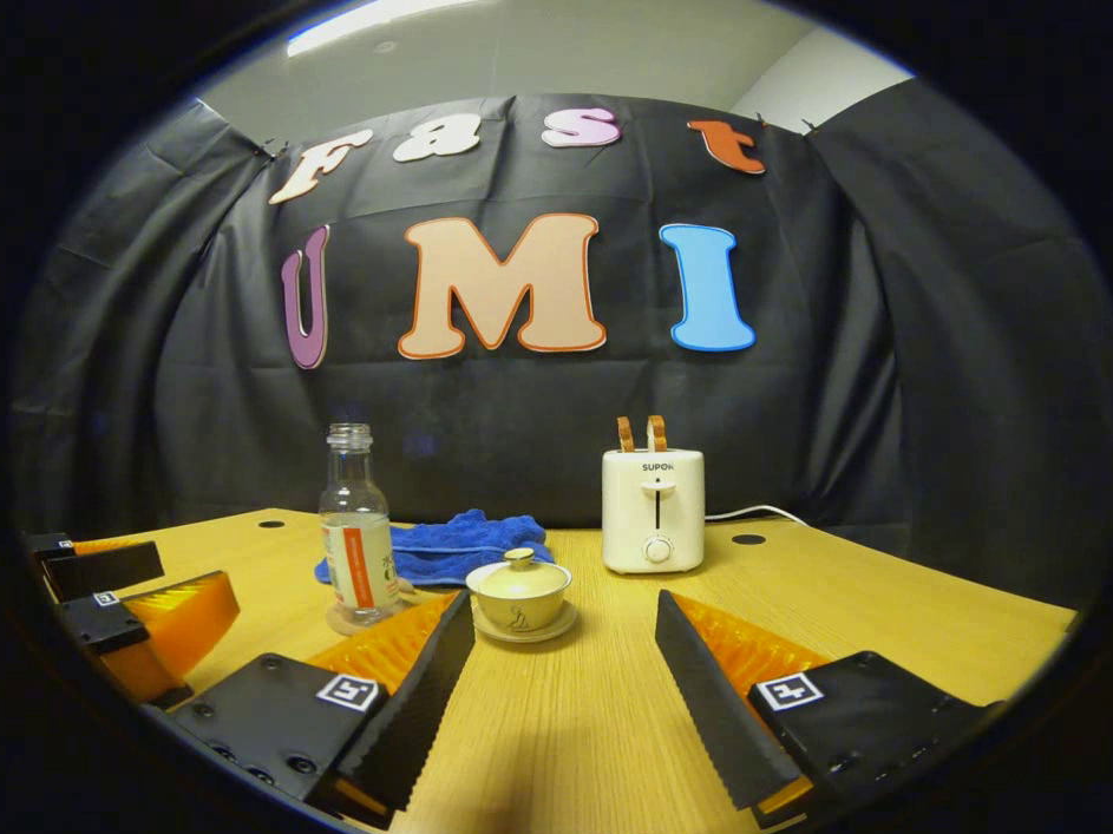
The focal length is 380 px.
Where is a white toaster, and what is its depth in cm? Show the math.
Position in the image: (653, 479)
Endpoints: (602, 511), (704, 511)
Size in the image = 704 - 602 = 102 px
Physical size: about 12.4 cm
Distance = focal length * physical size / size in the image = 380 * 12.4 / 102 = 46.2 cm
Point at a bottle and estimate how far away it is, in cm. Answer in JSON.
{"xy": [354, 509], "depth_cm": 26.9}
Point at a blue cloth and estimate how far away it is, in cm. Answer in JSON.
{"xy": [438, 550], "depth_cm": 42.4}
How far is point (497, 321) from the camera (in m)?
0.632
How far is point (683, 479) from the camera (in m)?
0.424
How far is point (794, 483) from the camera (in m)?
0.648
